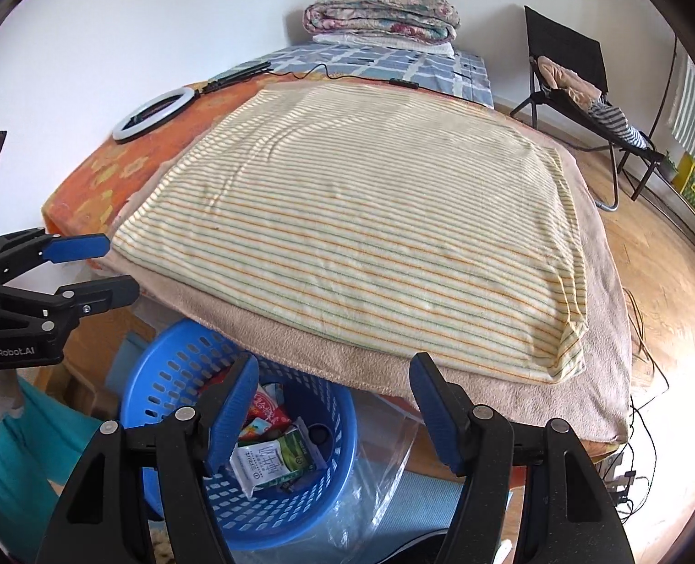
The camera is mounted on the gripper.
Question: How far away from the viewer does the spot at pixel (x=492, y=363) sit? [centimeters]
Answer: roughly 18.7cm

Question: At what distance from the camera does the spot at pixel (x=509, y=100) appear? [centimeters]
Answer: roughly 129.8cm

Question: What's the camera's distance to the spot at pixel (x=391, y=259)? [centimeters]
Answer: roughly 23.9cm

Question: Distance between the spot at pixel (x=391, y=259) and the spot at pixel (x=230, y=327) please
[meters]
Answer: roughly 0.146m

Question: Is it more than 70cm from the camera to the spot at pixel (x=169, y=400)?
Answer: no

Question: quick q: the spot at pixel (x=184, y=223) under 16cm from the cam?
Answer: no

